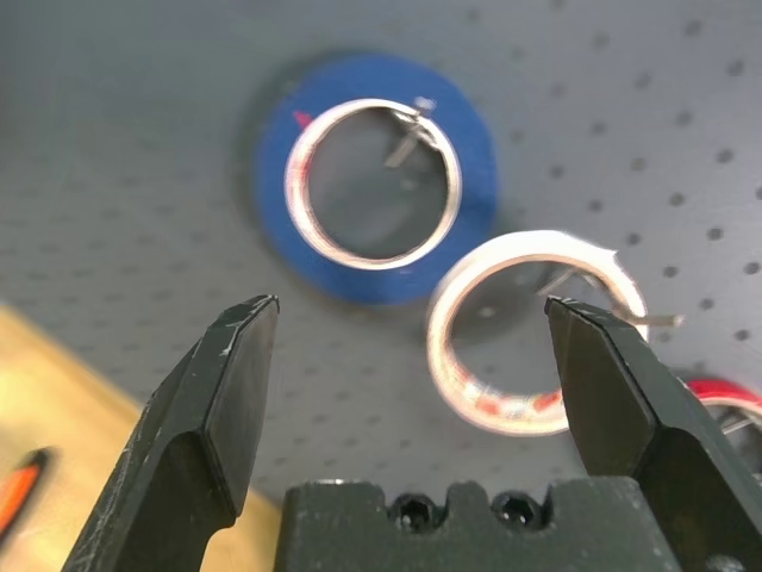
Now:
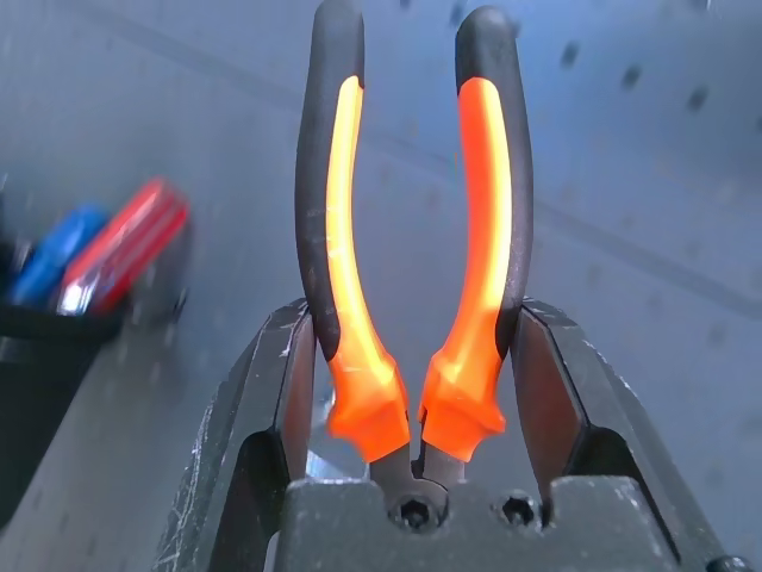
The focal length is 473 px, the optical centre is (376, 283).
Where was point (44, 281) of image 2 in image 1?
out of view
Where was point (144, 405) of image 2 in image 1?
out of view
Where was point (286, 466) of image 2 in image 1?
on the gripper
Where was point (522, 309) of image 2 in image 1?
on the gripper
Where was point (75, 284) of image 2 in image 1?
out of view
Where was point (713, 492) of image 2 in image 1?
out of view
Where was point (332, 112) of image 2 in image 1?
out of view
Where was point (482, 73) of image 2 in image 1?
out of view
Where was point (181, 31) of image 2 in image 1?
out of view
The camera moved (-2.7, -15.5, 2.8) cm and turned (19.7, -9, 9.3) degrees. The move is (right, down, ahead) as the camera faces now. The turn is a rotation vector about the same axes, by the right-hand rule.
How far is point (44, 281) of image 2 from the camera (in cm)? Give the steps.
Same point in image 1: out of view, so can't triangulate
Depth ≈ 20.7 cm
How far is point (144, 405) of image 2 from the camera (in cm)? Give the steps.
Same point in image 1: out of view, so can't triangulate
Depth ≈ 26.6 cm
